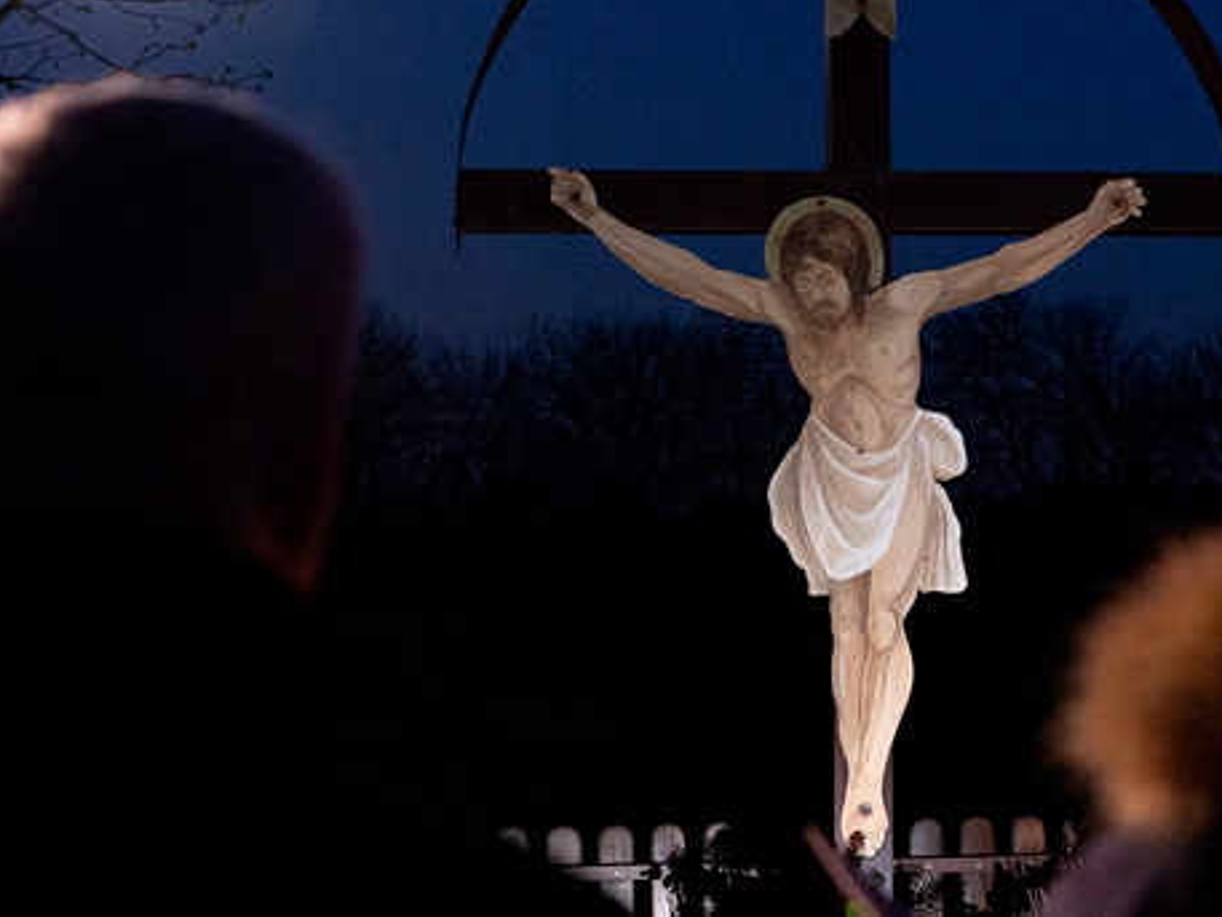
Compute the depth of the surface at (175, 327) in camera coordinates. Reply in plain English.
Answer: The z-distance from the camera to the surface at (175, 327) is 109.6 centimeters.
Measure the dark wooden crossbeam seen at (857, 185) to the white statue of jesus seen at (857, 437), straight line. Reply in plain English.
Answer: A string stretched from the dark wooden crossbeam seen at (857, 185) to the white statue of jesus seen at (857, 437) would measure 47.1 centimeters.
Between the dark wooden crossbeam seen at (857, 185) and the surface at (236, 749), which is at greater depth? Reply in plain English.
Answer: Of the pair the dark wooden crossbeam seen at (857, 185) and the surface at (236, 749), the one farther out is the dark wooden crossbeam seen at (857, 185).
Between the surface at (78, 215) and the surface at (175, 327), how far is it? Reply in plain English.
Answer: The segment joining the surface at (175, 327) and the surface at (78, 215) has a length of 9.2 centimeters.
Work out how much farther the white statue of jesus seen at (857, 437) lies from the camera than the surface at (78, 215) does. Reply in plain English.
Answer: With the surface at (78, 215) set to zero depth, the white statue of jesus seen at (857, 437) sits at 196.7 centimeters.
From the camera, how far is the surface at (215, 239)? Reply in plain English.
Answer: The depth of the surface at (215, 239) is 110.6 centimeters.
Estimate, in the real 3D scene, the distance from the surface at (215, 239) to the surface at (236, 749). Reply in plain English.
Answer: The 3D distance between the surface at (215, 239) and the surface at (236, 749) comes to 32.2 centimeters.
